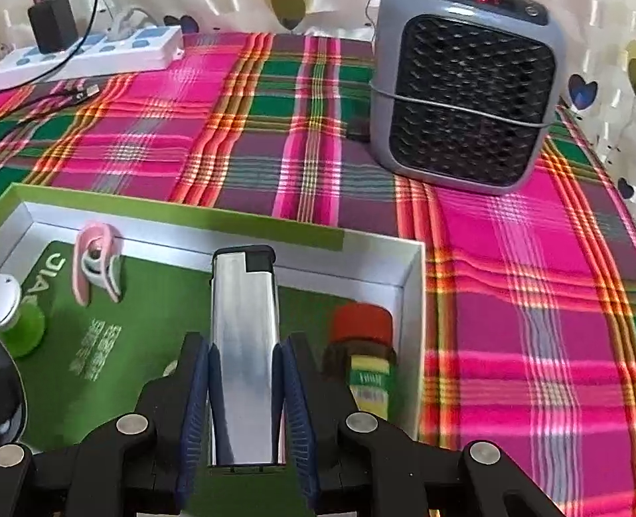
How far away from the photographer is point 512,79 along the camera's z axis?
195 millimetres

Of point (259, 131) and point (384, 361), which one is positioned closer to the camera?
point (384, 361)

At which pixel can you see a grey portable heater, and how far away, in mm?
[467,90], 206 mm

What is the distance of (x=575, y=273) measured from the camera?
22.7cm

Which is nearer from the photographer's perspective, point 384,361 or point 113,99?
point 384,361

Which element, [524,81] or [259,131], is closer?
[524,81]

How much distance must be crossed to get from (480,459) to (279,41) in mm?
452

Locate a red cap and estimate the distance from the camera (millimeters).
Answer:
(362, 323), 161 millimeters

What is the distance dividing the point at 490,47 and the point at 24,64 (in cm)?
47.4

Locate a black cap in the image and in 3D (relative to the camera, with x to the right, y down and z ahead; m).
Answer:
(259, 258), at (-0.020, 0.000, 0.138)

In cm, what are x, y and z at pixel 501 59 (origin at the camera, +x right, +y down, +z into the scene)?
(10.5, -10.4, 18.8)

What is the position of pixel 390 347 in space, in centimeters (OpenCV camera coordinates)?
(2.9, 3.5, 15.8)

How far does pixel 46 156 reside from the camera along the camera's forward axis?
0.264 metres

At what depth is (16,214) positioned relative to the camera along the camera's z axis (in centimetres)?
20.3

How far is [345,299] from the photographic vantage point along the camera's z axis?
0.202m

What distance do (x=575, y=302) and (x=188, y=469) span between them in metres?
0.233

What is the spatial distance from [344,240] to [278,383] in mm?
89

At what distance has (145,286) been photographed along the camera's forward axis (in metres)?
0.197

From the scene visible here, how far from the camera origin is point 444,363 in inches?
7.30

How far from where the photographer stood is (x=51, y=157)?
263 mm
